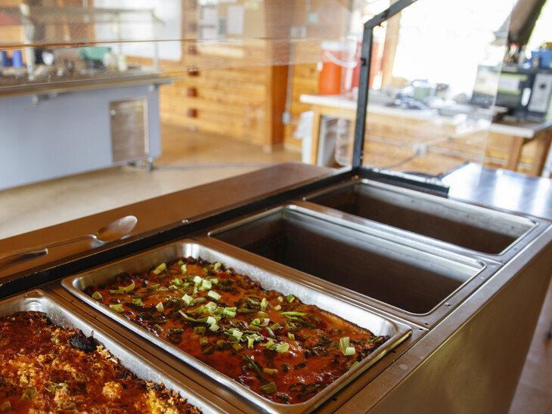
In this image, the depth of the pan of food with green onions at pixel (243,325) is roughly 102.3 cm.
Between point (317,413) and point (31,29), the one closer to the camera is point (317,413).
Measured in 3D, the distance from the pan of food with green onions at pixel (243,325) to point (317,413) is 23.0 cm.
From where the picture was taken, point (185,243) is about 120.4 cm away.
The actual distance between point (185,243) and point (31,29) is close to 43.5 cm.
The range from the camera to point (51,277) is 106.6 cm.
